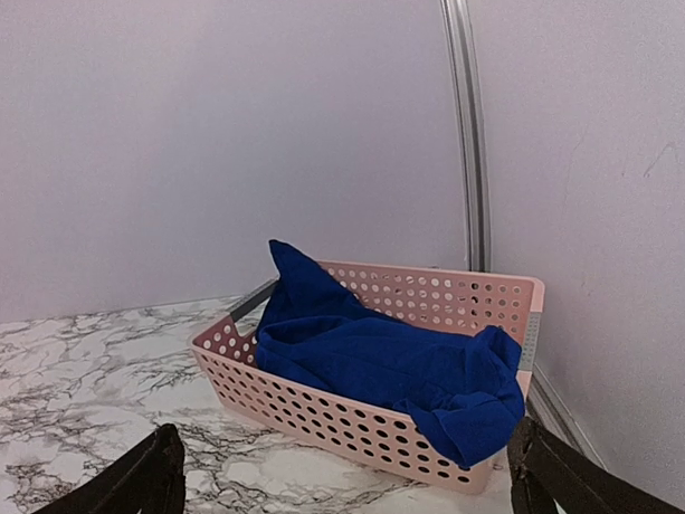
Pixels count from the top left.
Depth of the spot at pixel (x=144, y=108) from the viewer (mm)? About 500 millimeters
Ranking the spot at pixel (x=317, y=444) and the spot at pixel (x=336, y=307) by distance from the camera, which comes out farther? The spot at pixel (x=336, y=307)
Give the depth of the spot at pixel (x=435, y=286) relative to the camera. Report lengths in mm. About 403 millimeters
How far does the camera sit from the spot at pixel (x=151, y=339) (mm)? About 513 millimeters
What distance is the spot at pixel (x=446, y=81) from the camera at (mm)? About 500 millimeters
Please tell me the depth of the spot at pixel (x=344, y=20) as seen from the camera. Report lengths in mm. About 466 millimeters
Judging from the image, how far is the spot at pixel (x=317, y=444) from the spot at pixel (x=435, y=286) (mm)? About 205 millimeters
